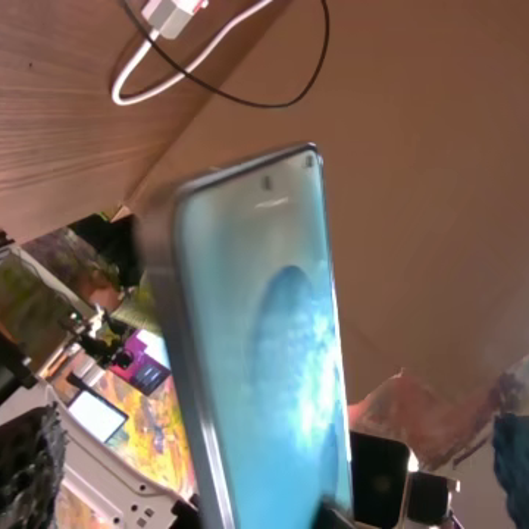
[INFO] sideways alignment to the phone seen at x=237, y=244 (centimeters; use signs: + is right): -1
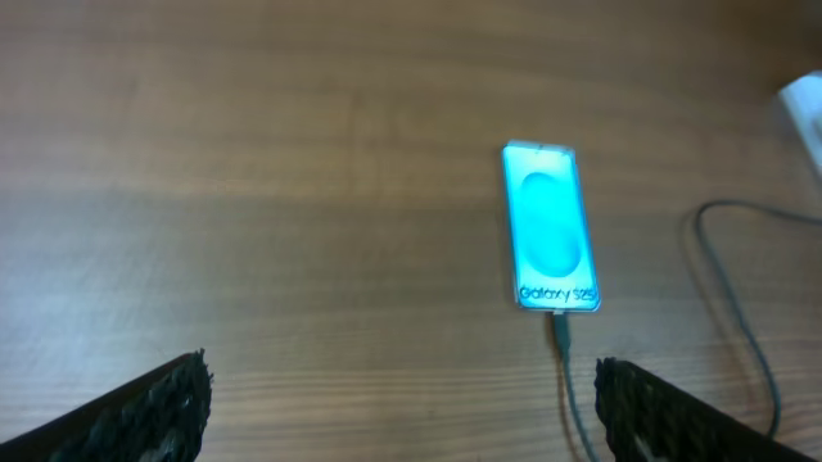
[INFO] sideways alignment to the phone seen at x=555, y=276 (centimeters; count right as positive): 11
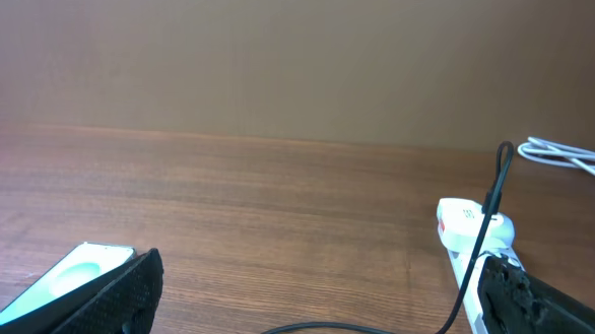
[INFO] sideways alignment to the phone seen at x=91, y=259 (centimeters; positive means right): -24
